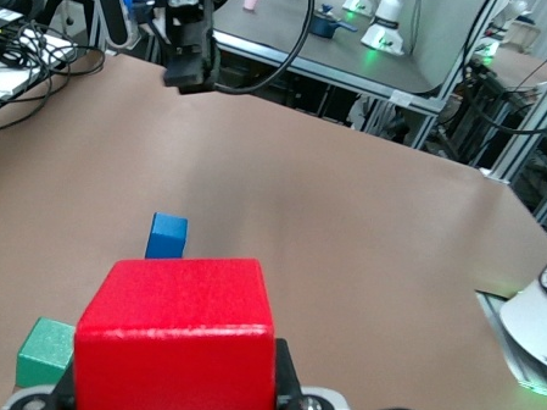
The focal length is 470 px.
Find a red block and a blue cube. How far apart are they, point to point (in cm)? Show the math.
Red block: at (177, 343), depth: about 10.6 cm
Blue cube: at (168, 228), depth: about 67.1 cm
Gap across the image: about 6.3 cm
Depth gap = 67.1 - 10.6 = 56.5 cm
Total distance = sqrt(gap across the image^2 + depth gap^2) = sqrt(6.3^2 + 56.5^2) = 56.9 cm
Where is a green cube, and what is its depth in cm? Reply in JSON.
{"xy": [46, 349], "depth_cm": 46.1}
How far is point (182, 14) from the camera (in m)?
0.434
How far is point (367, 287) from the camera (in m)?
0.772
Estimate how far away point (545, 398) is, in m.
0.661
